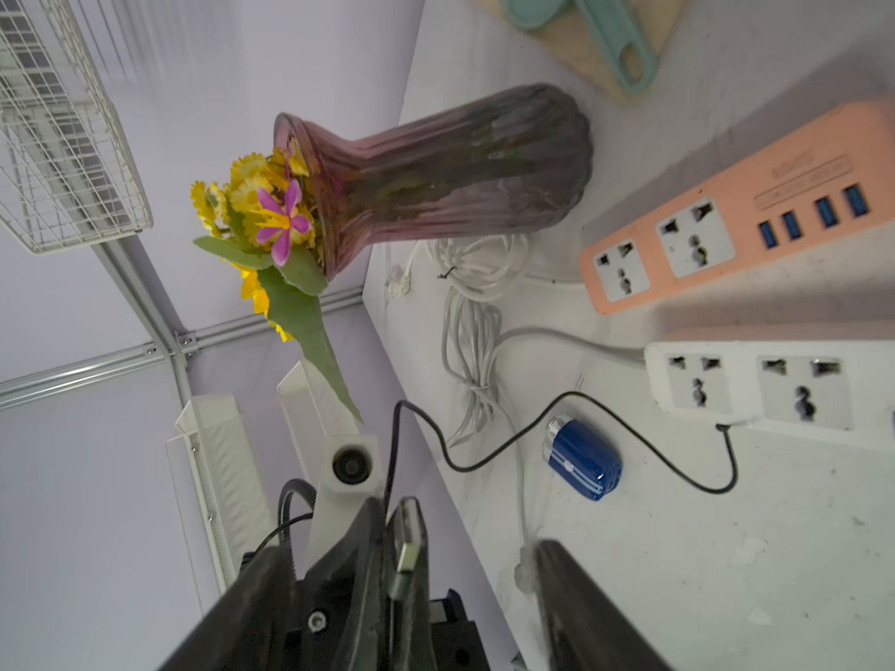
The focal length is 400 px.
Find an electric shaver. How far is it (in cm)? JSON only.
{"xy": [581, 458], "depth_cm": 36.1}
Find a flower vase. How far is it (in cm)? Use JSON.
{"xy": [447, 171], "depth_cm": 26.8}
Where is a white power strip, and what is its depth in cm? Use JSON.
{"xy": [801, 392], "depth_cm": 20.3}
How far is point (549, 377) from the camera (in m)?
0.41
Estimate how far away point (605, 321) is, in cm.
33.0
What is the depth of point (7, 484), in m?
0.64
